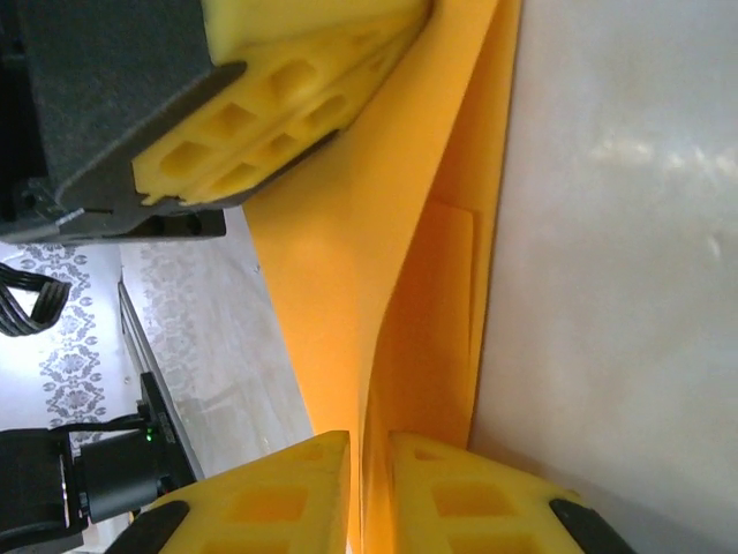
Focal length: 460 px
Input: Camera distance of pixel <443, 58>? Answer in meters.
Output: Pixel <443, 58> has a depth from the camera of 0.077 m.
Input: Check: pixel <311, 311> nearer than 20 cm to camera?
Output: Yes
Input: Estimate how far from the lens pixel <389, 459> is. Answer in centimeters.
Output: The estimated depth of pixel <389, 459> from the camera is 8.2 cm.
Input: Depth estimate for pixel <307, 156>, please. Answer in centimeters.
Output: In this image, the depth of pixel <307, 156> is roughly 10.7 cm.
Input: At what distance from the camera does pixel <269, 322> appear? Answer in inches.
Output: Measured from the camera, pixel <269, 322> is 6.5 in away.
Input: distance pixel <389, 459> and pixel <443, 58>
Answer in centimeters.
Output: Taking depth into account, pixel <389, 459> and pixel <443, 58> are 7.1 cm apart.
